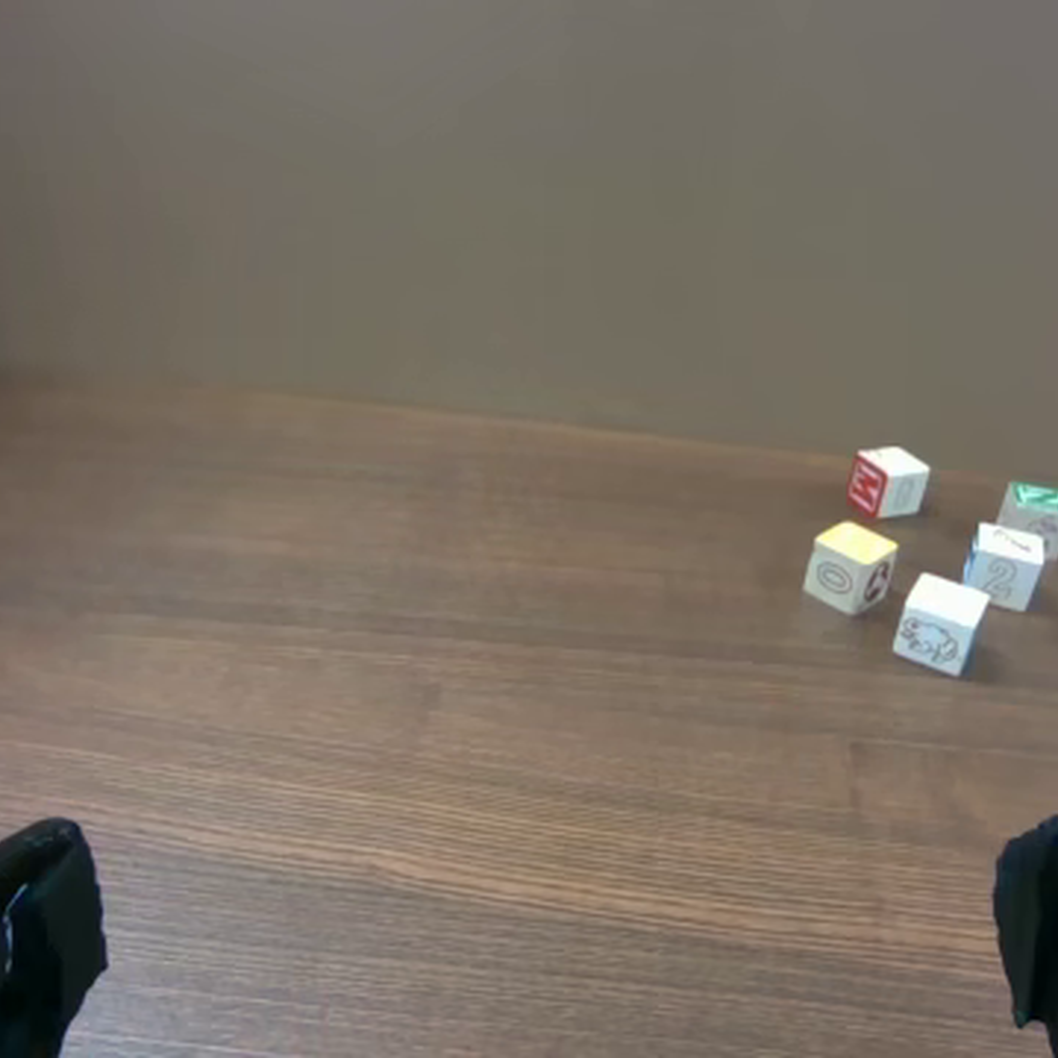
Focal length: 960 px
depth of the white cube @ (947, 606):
41.1 cm
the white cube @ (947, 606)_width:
3.0 cm
